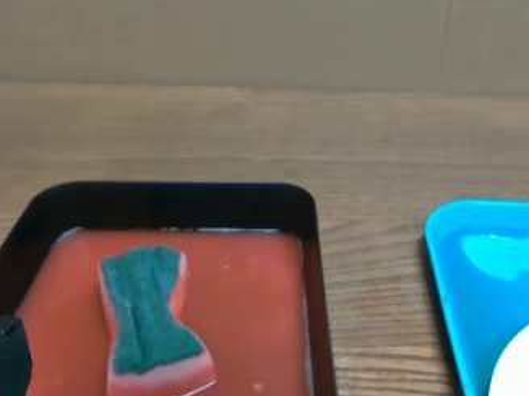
Operator: If this photo were placed immediately to the left of another photo, would the sponge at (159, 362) be closer to the join than to this photo's outer edge?
Robot: no
Operator: Assuming x increases rightward, does the sponge have a larger x-coordinate than the image's centre pixel?
Robot: no
